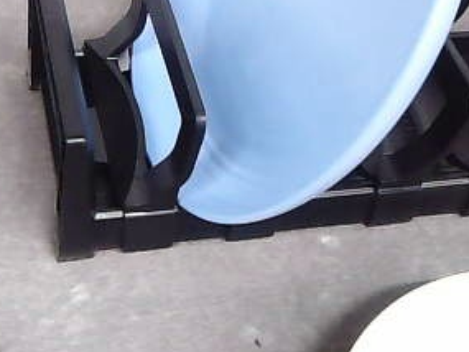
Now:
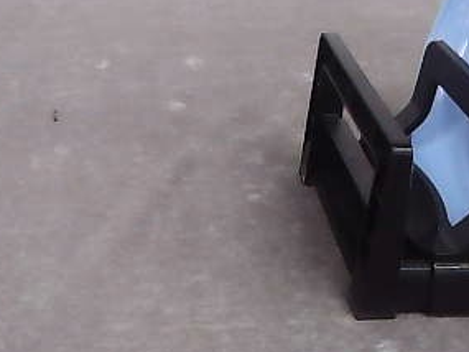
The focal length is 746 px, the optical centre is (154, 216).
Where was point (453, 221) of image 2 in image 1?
[150, 157]
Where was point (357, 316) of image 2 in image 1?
[59, 258]
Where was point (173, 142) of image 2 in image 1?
out of view
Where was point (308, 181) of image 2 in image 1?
[34, 86]
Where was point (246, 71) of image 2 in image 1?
out of view
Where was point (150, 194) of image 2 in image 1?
out of view
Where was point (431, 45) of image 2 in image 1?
out of view
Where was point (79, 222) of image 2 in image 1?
out of view
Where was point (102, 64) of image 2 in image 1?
out of view
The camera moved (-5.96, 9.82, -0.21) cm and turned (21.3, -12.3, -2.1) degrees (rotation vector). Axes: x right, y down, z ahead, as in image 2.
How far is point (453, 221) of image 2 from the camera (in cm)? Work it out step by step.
Same point in image 1: (150, 157)
Lens distortion: small
Corrected for the turn = (150, 157) rotated by (-21.3, 12.3, 2.1) degrees = (315, 447)
Shift in y = 447 - 221 = 226 px
Pixels from centre = 447 - 216 = 231 px
Depth = (focal length * move down - pixels from centre * move ahead) / shift = (746 * 9.82 - 231 * (-0.21)) / 226 = (7325.72 - (-48.51)) / 226 = 7374.23 / 226 = 32.6 cm
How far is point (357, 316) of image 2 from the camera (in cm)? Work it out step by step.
Same point in image 1: (59, 258)
Lens distortion: small
Corrected for the turn = (59, 258) rotated by (-21.3, 12.3, 2.1) degrees = (213, 556)
Shift in y = 556 - 316 = 240 px
Pixels from centre = 556 - 216 = 340 px
Depth = (focal length * move down - pixels from centre * move ahead) / shift = (746 * 9.82 - 340 * (-0.21)) / 240 = (7325.72 - (-71.4)) / 240 = 7397.12 / 240 = 30.8 cm
